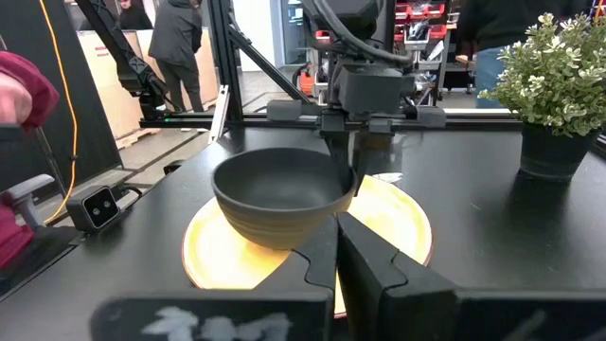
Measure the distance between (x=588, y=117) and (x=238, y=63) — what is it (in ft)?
2.076

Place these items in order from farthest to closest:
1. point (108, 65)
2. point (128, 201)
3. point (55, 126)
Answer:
point (108, 65) → point (55, 126) → point (128, 201)

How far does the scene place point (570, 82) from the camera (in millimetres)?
347

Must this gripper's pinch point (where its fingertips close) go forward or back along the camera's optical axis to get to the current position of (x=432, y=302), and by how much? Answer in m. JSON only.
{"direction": "back", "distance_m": 0.068}

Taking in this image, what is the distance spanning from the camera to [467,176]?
45.8 centimetres

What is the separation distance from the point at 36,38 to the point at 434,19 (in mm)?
2651

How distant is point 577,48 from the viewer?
0.346 meters

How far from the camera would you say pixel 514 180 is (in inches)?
17.20

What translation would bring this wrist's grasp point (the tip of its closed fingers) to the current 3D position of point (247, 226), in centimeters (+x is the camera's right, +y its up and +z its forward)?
(-6.2, -3.0, 16.8)

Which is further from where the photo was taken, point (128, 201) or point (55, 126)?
point (55, 126)

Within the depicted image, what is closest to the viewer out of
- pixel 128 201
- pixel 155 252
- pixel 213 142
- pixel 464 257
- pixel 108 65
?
pixel 464 257

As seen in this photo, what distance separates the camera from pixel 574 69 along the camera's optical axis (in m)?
0.343

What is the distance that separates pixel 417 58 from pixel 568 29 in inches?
73.19

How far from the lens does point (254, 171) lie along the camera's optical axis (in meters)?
0.370

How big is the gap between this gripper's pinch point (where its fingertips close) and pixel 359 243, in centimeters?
3.1

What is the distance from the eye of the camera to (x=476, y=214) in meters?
0.372

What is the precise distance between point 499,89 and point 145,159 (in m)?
3.034

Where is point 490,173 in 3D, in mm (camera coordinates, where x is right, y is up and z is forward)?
(278, -2, 459)

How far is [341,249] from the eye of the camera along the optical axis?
0.085m

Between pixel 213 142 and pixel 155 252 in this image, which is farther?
pixel 213 142

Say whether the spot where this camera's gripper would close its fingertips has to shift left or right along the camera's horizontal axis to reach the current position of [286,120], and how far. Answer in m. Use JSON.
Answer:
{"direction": "left", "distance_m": 0.028}

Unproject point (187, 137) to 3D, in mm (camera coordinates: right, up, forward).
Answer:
(-1271, 379, 3345)

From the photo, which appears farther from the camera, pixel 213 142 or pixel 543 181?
pixel 213 142

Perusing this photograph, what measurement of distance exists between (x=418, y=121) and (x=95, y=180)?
9.520 feet

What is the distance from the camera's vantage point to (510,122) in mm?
623

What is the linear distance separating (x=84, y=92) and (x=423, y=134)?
267.9cm

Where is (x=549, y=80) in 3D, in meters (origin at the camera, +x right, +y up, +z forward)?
(0.290, 0.110, 0.360)
